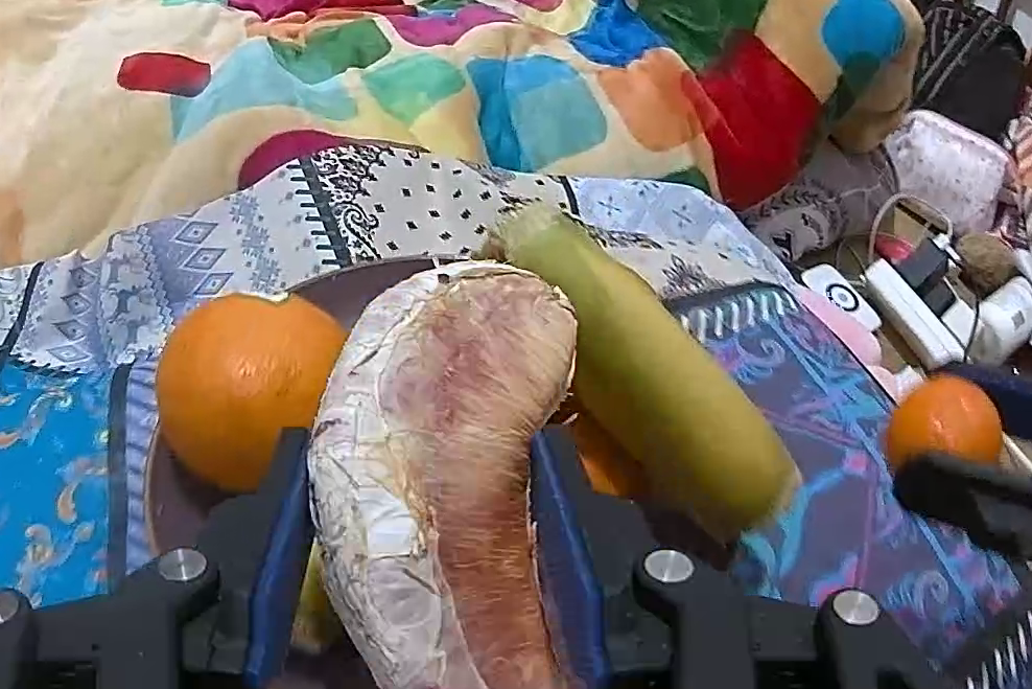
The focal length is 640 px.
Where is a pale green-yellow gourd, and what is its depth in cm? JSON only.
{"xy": [646, 375], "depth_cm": 16.0}
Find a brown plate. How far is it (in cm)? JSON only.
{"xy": [160, 496], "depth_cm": 18.4}
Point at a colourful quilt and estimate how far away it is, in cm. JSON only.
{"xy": [322, 67], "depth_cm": 56.4}
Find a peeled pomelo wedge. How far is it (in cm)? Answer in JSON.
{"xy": [447, 506], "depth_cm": 10.6}
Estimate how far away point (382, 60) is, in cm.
56.5
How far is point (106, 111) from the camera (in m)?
0.446
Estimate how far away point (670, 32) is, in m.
0.632
